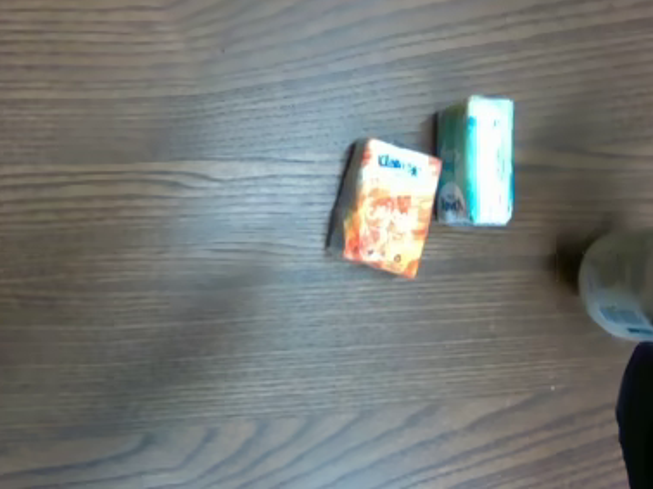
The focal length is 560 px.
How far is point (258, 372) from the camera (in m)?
0.345
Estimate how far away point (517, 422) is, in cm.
36.7
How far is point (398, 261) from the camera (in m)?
0.334
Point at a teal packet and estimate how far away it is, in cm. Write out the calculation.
Position in the image: (477, 120)
Edge pixels: (474, 95), (474, 223)
Size in pixels = 223 - 95 = 128 px
True size ≈ 7.4 cm
Depth = focal length · true size / size in pixels = 560 · 7.4 / 128 = 32.4 cm
